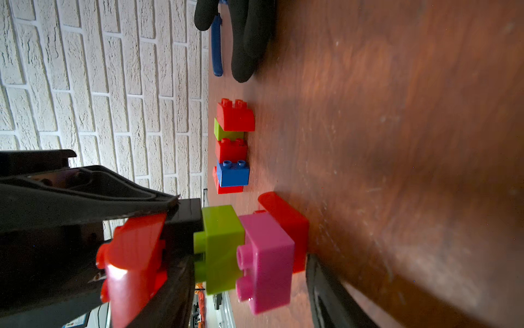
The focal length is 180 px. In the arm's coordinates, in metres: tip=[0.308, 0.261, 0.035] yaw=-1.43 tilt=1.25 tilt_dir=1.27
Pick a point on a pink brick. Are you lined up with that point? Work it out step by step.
Pink brick: at (266, 261)
Spot straight below the gripper: (254, 266)
Offset right in the image ~ 0.016 m
Offset up in the image ~ 0.010 m
Image right, in the arm's axes = (cos(yaw), sin(yaw)) = (cos(-1.43), sin(-1.43)) = (0.140, -0.990)
Image up, in the arm's axes = (-sin(yaw), cos(yaw)) = (0.990, 0.140)
Move = offset right * image right + offset up * image up = 0.016 * (0.140, -0.990) + 0.010 * (0.990, 0.140) = (0.012, -0.014) m
Target = tip + move = (0.308, 0.261) + (0.012, -0.014) = (0.320, 0.247) m
Length of the move = sqrt(0.012**2 + (-0.014)**2) = 0.018 m
Lined up (within 0.02 m)? 0.018 < 0.02, so yes
